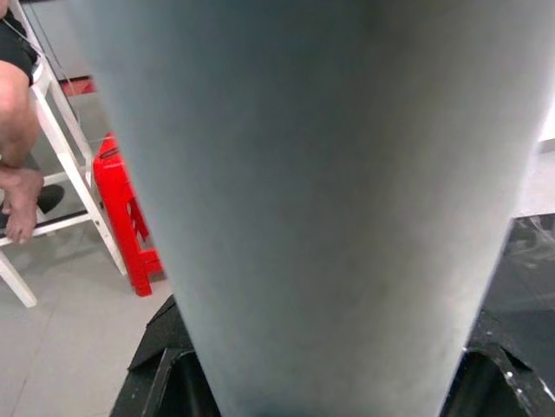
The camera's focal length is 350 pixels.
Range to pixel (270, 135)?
1.4 in.
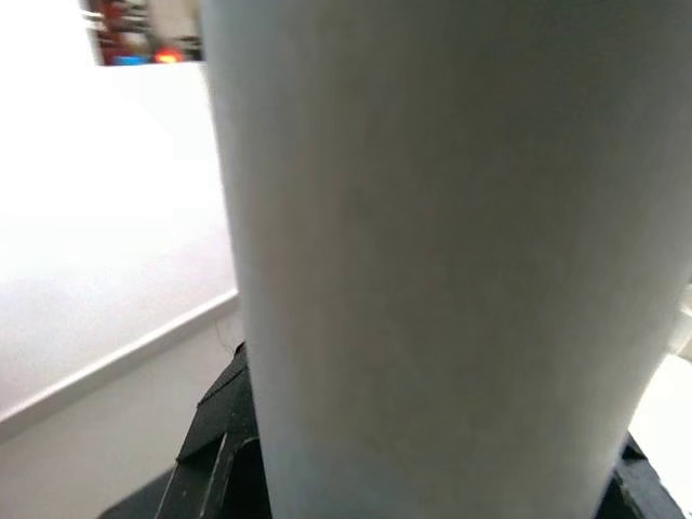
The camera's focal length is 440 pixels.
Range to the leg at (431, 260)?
1.7 in.
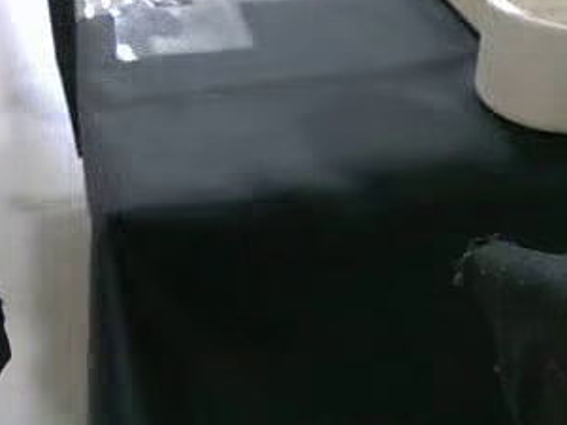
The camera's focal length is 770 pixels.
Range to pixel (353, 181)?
9.9 in.
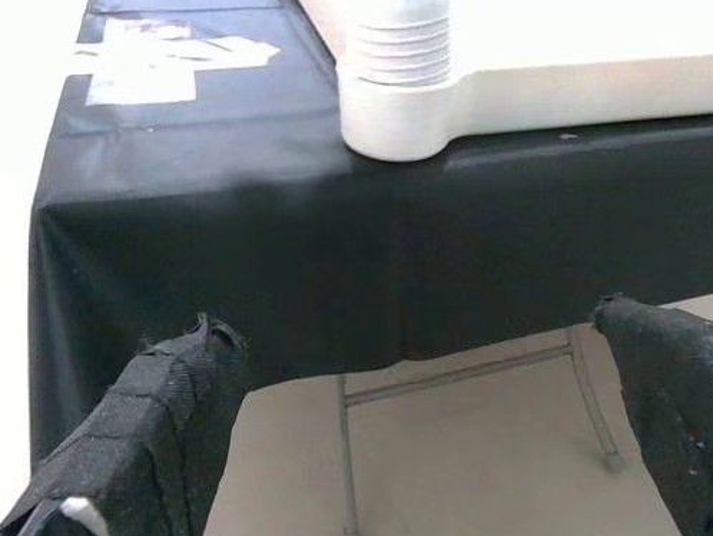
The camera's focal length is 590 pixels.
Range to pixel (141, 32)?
17.5 in.
